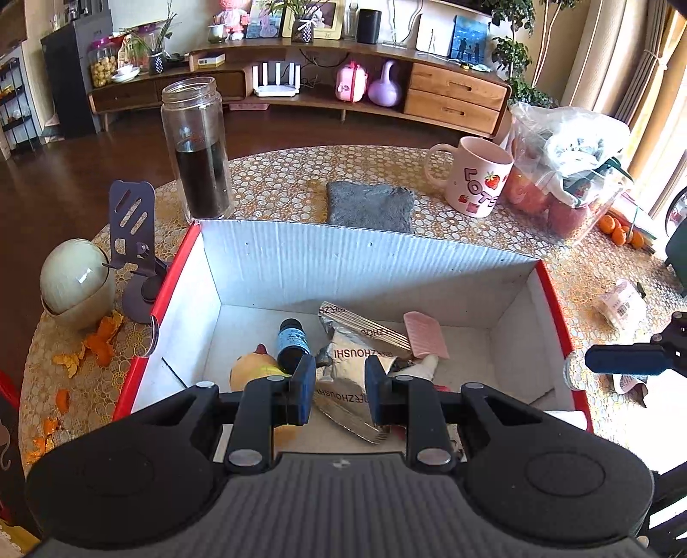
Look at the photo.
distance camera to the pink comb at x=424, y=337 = 27.5 cm
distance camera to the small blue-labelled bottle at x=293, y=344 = 22.8 cm
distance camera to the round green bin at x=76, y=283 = 22.5 cm
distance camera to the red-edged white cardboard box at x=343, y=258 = 24.6 cm
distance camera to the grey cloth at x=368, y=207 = 40.1 cm
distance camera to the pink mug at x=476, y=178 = 38.3 cm
